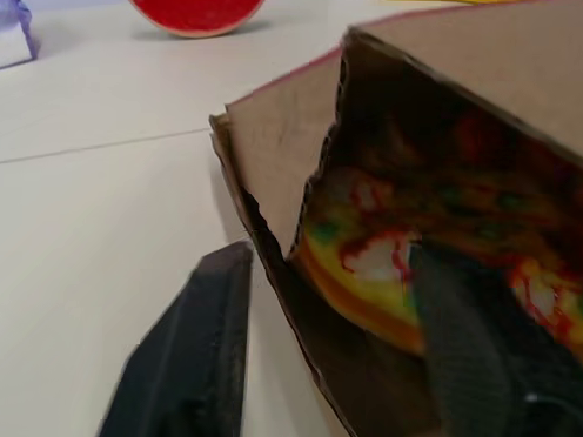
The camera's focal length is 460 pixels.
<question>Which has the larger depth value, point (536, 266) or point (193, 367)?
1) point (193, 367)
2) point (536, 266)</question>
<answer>2</answer>
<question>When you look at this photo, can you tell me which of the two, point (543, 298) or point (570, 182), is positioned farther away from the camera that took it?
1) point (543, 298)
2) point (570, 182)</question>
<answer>2</answer>
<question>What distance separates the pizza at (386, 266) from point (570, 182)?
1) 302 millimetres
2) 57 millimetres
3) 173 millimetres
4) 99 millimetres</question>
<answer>4</answer>
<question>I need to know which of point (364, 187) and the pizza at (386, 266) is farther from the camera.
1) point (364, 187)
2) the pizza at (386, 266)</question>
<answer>1</answer>
